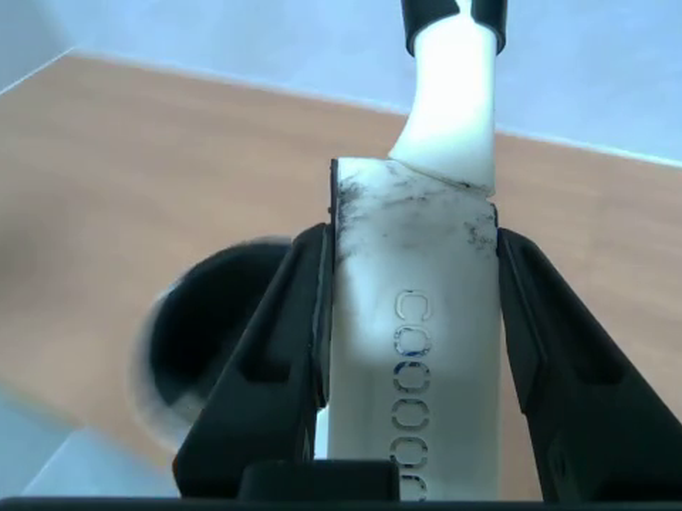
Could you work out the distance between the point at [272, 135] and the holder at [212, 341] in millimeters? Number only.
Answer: 564
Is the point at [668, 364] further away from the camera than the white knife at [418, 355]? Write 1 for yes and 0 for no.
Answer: 1
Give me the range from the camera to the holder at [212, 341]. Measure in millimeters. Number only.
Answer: 314
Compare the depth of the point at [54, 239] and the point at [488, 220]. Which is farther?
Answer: point at [54, 239]
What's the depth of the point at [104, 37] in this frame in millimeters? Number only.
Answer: 1045
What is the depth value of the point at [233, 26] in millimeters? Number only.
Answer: 834
